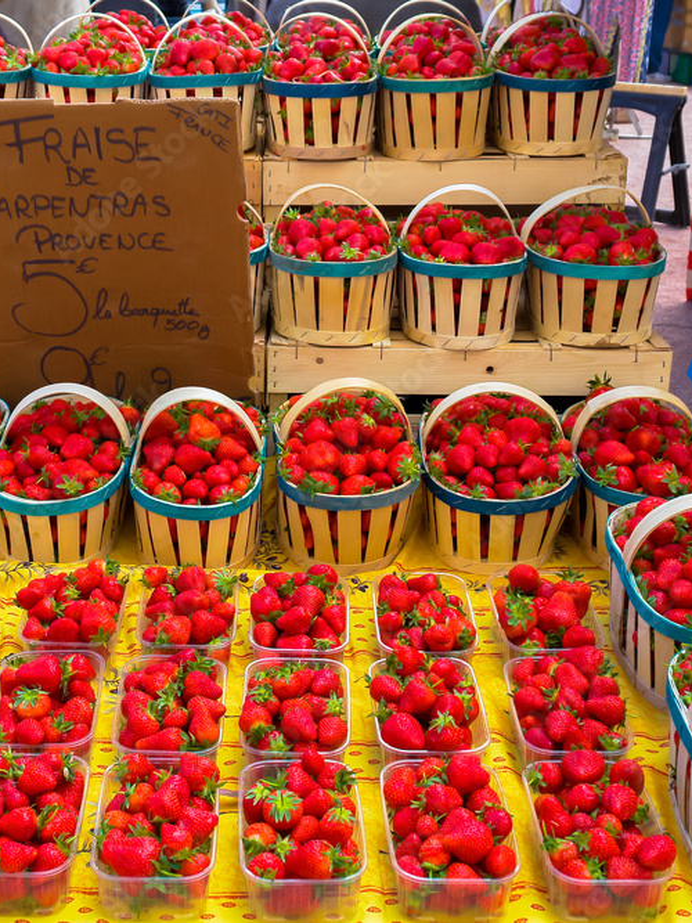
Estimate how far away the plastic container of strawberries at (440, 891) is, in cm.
147.3
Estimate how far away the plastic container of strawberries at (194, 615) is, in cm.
195.4
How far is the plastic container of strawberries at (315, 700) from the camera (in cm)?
185.2
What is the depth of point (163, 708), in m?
1.853
